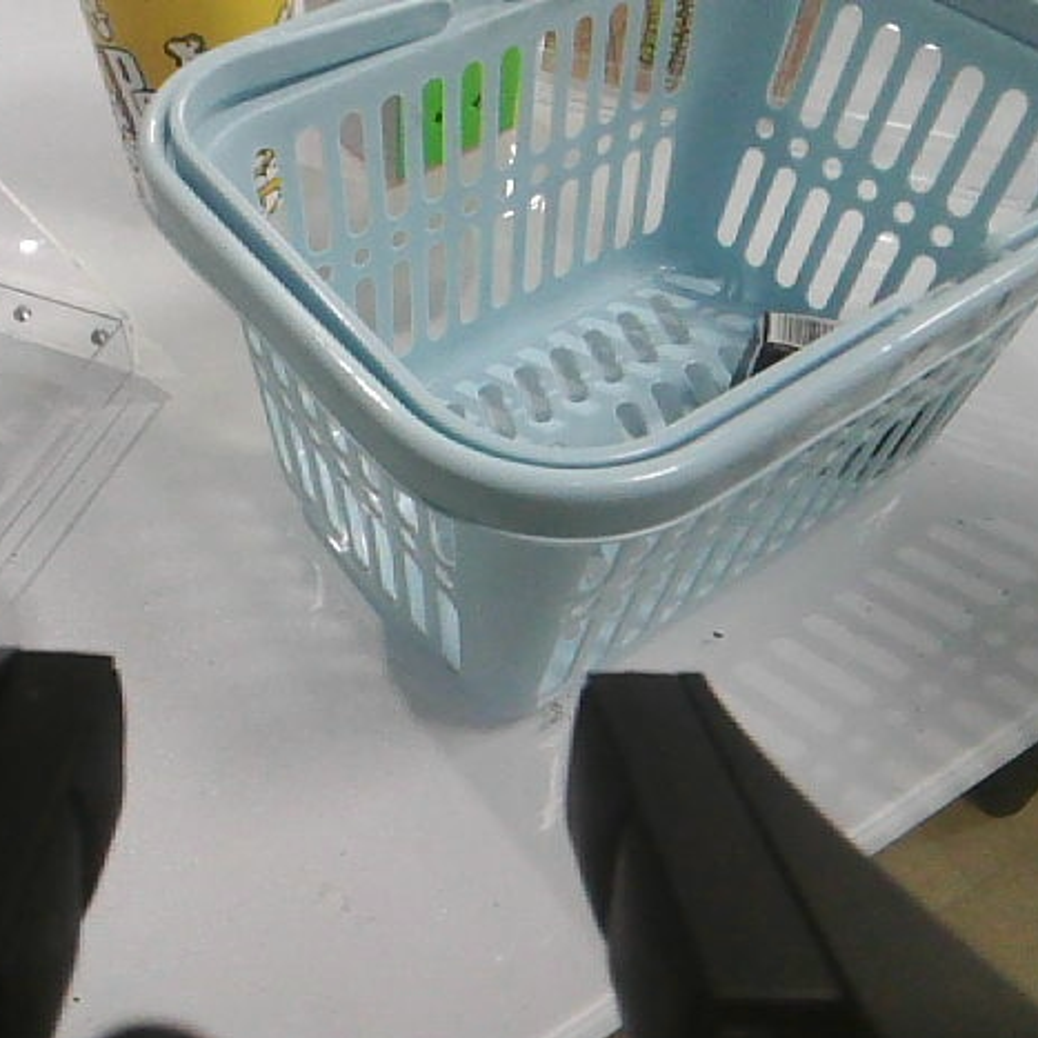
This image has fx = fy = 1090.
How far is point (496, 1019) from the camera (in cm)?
35.3
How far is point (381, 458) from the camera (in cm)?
27.8
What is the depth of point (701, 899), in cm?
8.0
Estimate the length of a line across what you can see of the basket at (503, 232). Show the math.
True size ≈ 27.8 cm
Edges: (254, 356), (994, 356)
Size in the image = 994 - 254 = 740 px
